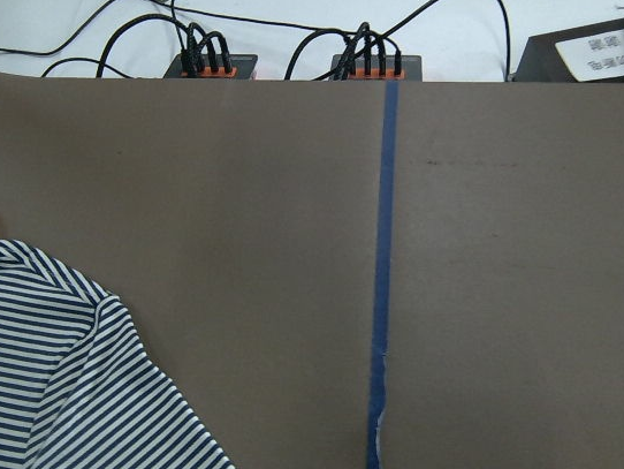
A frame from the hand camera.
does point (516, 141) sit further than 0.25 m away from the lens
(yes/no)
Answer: Yes.
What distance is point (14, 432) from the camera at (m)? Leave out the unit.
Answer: 0.337
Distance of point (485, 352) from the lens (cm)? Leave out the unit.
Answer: 33.7
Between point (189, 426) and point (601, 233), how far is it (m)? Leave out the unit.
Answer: 0.299
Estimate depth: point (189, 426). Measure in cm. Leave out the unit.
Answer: 32.9
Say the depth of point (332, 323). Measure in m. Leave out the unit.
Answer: 0.352
